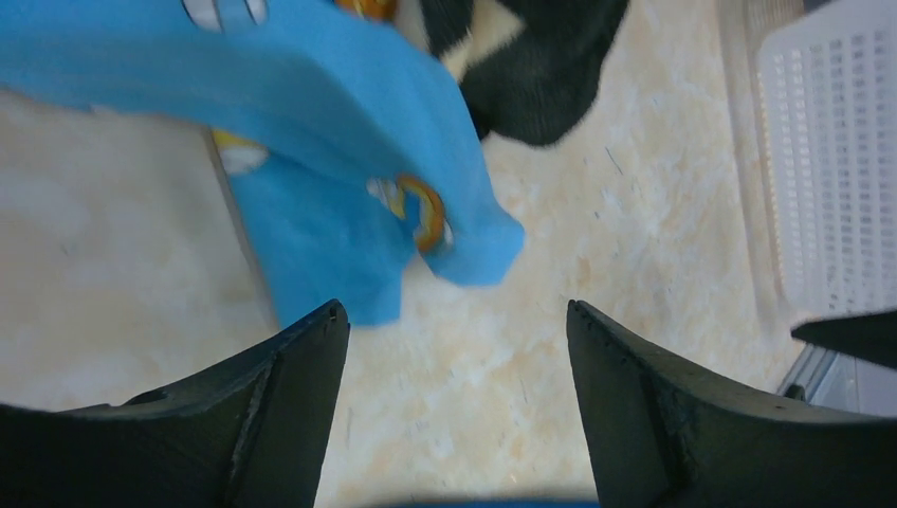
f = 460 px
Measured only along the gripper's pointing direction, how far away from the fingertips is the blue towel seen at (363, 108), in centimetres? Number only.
2.4
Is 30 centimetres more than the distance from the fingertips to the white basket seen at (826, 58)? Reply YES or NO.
NO.
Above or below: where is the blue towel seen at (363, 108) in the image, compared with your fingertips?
Above.
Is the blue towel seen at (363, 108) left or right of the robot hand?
left
